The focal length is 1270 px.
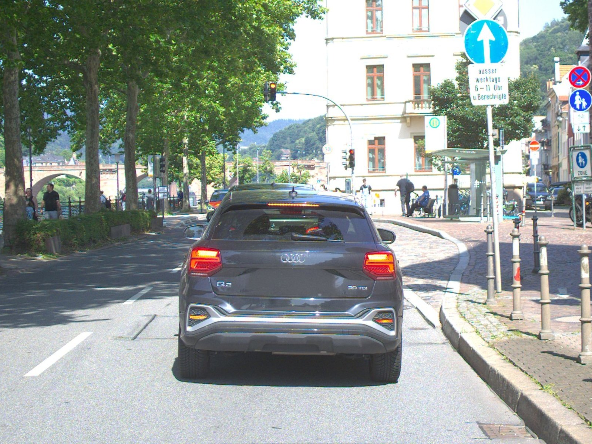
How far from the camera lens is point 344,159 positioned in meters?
73.5

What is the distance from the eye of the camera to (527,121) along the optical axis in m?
47.3

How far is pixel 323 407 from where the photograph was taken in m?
9.12

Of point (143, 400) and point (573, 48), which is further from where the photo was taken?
point (573, 48)

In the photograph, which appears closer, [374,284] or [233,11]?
[374,284]

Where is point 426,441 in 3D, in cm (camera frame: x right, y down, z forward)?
(83, 138, 805)

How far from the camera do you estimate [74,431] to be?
8.03 m

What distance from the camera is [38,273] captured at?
80.9 feet

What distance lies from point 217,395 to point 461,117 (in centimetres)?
3988

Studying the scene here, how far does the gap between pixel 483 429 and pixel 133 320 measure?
6.87m

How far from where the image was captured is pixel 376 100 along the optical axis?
73.5 meters

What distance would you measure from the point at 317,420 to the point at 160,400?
4.34 ft

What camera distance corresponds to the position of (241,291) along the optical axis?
9.56 m

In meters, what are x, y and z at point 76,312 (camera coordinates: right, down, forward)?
(-2.74, 1.12, 15.84)

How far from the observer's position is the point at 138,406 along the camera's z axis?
8.97m

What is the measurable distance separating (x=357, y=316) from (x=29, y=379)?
2.92 metres

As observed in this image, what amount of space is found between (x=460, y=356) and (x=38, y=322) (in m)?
5.44

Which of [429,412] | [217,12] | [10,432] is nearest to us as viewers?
[10,432]

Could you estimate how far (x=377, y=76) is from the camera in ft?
241

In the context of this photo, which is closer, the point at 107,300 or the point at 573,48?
the point at 107,300

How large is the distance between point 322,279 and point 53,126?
4562 cm

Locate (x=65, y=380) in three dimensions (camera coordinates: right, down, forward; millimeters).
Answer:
(-1828, 1250, 10060)

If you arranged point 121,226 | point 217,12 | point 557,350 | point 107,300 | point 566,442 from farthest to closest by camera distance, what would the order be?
point 121,226 > point 217,12 > point 107,300 > point 557,350 > point 566,442
